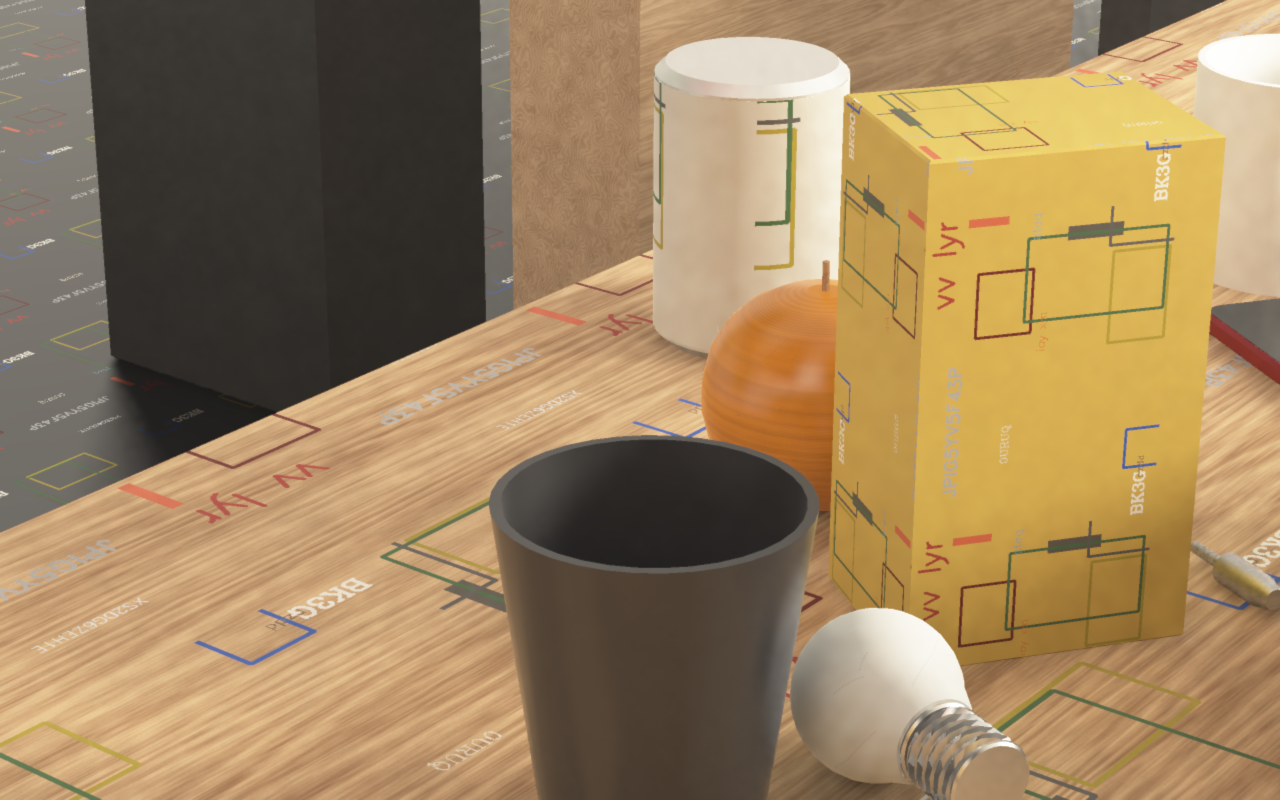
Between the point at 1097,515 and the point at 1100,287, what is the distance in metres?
0.07

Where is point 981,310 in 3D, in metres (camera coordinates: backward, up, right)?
(-0.820, 0.026, 0.098)

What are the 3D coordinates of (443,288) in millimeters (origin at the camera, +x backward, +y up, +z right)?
(-3071, 120, -211)

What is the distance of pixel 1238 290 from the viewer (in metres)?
1.17

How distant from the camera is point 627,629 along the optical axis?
715 mm

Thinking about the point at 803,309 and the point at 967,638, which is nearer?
the point at 967,638

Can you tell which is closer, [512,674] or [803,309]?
[512,674]

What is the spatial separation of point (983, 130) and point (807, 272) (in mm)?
260

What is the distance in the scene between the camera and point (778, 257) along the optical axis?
107.2 centimetres

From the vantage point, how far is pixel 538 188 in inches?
86.94

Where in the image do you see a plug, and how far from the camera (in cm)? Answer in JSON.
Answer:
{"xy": [1241, 577], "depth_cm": 90.2}

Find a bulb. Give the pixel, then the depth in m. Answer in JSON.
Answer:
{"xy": [899, 711], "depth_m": 0.768}

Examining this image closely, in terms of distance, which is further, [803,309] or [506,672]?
[803,309]

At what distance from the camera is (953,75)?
247.4 centimetres

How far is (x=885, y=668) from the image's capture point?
2.542 feet

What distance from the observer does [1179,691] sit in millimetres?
851

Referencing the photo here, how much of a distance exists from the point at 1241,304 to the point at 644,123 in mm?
1042

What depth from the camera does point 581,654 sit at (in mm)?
723

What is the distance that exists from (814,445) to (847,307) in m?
0.07
